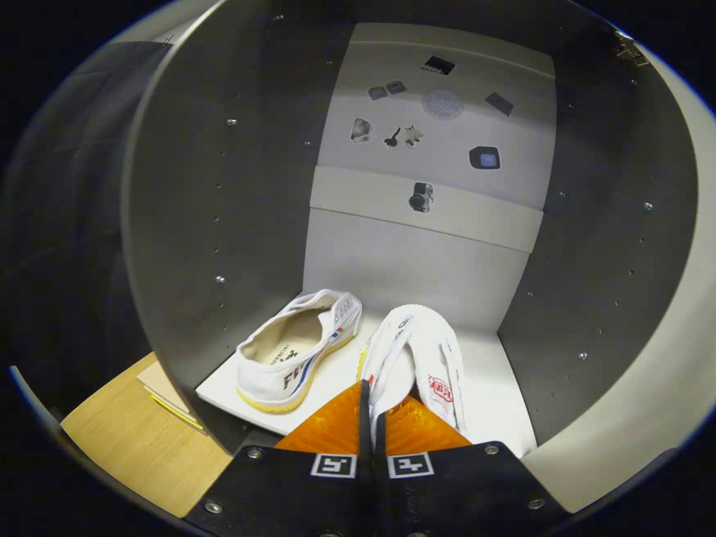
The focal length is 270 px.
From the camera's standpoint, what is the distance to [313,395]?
241mm

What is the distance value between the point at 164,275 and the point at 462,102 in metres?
0.45

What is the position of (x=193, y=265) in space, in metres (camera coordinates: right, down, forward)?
(-0.144, -0.003, 0.203)

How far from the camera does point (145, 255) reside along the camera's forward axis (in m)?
0.15

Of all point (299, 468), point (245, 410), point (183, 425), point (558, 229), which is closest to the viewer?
point (299, 468)

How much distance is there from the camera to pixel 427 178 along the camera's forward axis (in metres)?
0.36

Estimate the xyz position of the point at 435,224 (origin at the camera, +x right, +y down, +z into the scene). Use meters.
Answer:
(0.113, -0.074, 0.375)

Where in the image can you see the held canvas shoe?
[438, 359]

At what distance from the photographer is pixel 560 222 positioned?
0.27 metres

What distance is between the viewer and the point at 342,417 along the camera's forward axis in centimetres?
10.2

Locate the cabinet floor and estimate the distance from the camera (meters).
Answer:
(499,384), 0.274 meters

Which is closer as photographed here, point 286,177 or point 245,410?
point 245,410

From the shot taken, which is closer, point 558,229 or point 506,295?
point 558,229

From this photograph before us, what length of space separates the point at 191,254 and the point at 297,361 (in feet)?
0.46

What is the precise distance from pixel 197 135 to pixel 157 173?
5.0 cm

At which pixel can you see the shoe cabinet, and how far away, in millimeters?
[230, 212], 235 millimeters

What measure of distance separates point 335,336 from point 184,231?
0.19 meters

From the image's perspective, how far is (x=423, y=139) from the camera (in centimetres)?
34.4

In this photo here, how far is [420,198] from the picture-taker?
1.208 ft

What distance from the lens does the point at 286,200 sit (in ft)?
1.10
